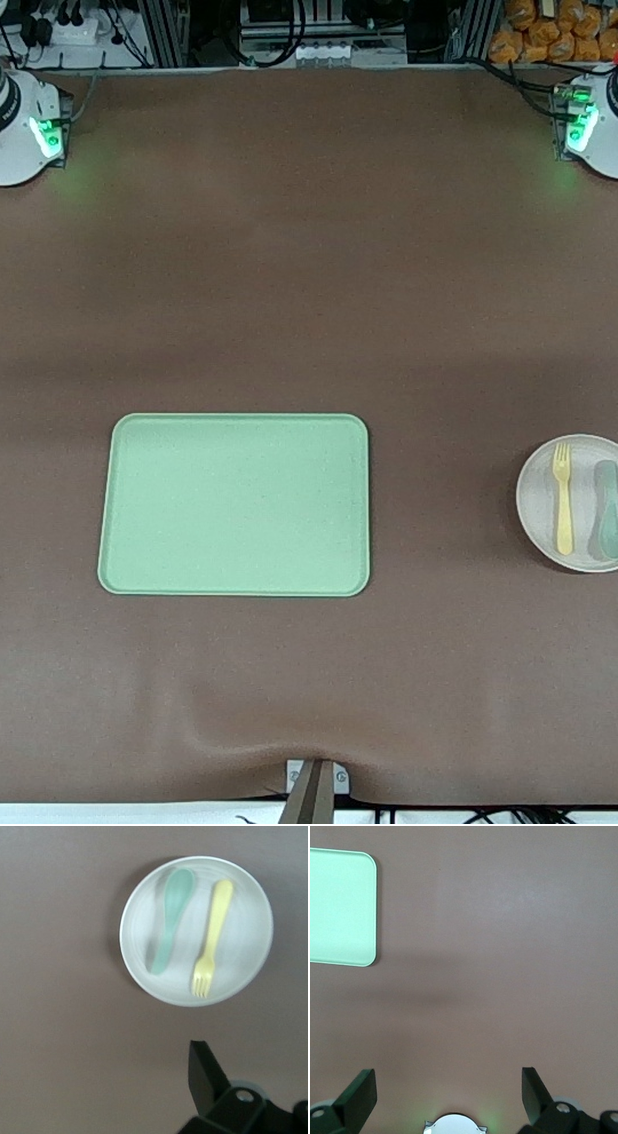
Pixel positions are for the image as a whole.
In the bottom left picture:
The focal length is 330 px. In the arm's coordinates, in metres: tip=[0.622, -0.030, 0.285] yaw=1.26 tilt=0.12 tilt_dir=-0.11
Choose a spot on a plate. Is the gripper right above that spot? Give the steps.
Plate: at (245, 910)
Spot straight below the gripper: (100, 937)
Offset right in the picture ≈ 0.195 m
Offset up in the picture ≈ 0.033 m
Picture right, in the arm's axes = (cos(yaw), sin(yaw)) = (cos(1.26), sin(1.26)) = (0.306, 0.952)
Picture up, in the arm's axes = (-sin(yaw), cos(yaw)) = (-0.952, 0.306)
Move = offset right × picture right + offset up × picture up = 0.195 × (0.306, 0.952) + 0.033 × (-0.952, 0.306) = (0.028, 0.196) m
Target = tip + move = (0.622, -0.030) + (0.028, 0.196) = (0.650, 0.166) m
Length of the move = √(0.028² + 0.196²) = 0.198 m
Lined up (within 0.02 m)? 0.198 ≥ 0.02, so no
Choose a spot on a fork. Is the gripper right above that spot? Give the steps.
Fork: at (212, 936)
Spot straight below the gripper: (100, 937)
Offset right in the picture ≈ 0.150 m
Offset up in the picture ≈ 0.000 m
Picture right, in the arm's axes = (cos(yaw), sin(yaw)) = (cos(1.26), sin(1.26)) = (0.306, 0.952)
Picture up, in the arm's axes = (-sin(yaw), cos(yaw)) = (-0.952, 0.306)
Move = offset right × picture right + offset up × picture up = 0.150 × (0.306, 0.952) + 0.000 × (-0.952, 0.306) = (0.046, 0.143) m
Target = tip + move = (0.622, -0.030) + (0.046, 0.143) = (0.668, 0.113) m
Length of the move = √(0.046² + 0.143²) = 0.150 m
Lined up (within 0.02 m)? 0.150 ≥ 0.02, so no
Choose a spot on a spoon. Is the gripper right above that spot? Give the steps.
Spoon: at (169, 920)
Spot straight below the gripper: (100, 937)
Offset right in the picture ≈ 0.091 m
Offset up in the picture ≈ 0.023 m
Picture right, in the arm's axes = (cos(yaw), sin(yaw)) = (cos(1.26), sin(1.26)) = (0.306, 0.952)
Picture up, in the arm's axes = (-sin(yaw), cos(yaw)) = (-0.952, 0.306)
Move = offset right × picture right + offset up × picture up = 0.091 × (0.306, 0.952) + 0.023 × (-0.952, 0.306) = (0.006, 0.094) m
Target = tip + move = (0.622, -0.030) + (0.006, 0.094) = (0.628, 0.064) m
Length of the move = √(0.006² + 0.094²) = 0.094 m
Lined up (within 0.02 m)? 0.094 ≥ 0.02, so no
